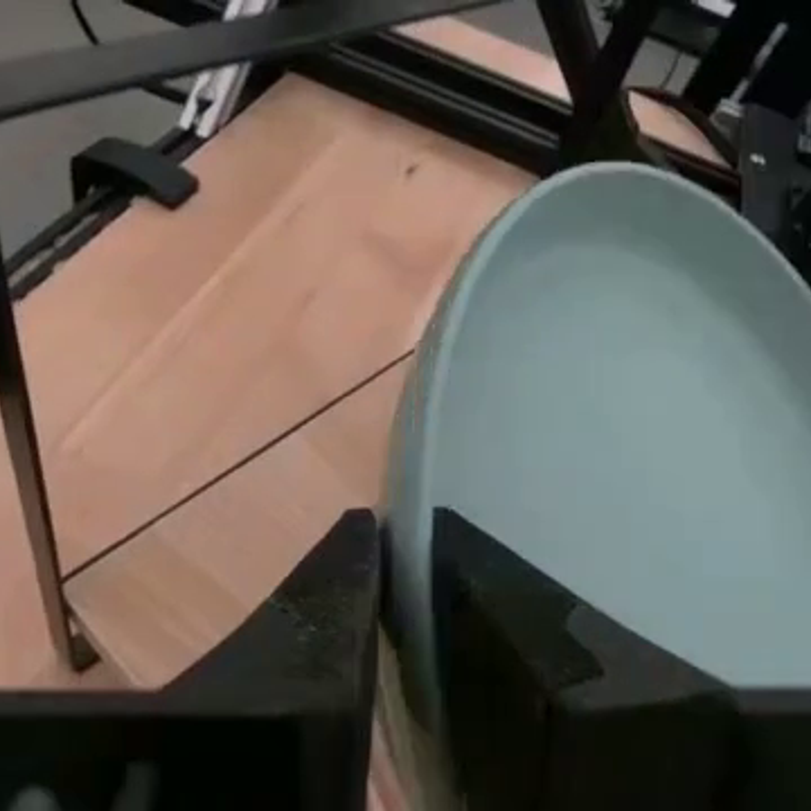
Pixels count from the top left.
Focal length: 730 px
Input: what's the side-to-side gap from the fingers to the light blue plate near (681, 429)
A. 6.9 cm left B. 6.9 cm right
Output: B. 6.9 cm right
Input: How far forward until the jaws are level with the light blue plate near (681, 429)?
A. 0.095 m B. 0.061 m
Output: B. 0.061 m
